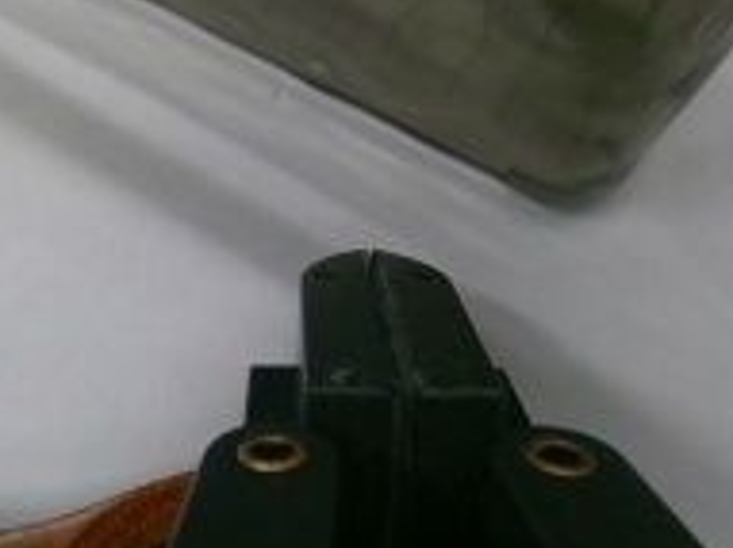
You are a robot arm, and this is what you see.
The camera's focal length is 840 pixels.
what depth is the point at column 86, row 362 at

Close to 4.3 inches.

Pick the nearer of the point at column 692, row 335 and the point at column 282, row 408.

The point at column 282, row 408 is nearer the lens.

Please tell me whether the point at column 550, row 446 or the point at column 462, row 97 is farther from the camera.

Farther: the point at column 462, row 97

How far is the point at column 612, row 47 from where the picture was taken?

The depth is 3.6 inches.

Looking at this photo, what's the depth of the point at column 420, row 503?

The camera is 3.0 inches from the point at column 420, row 503.

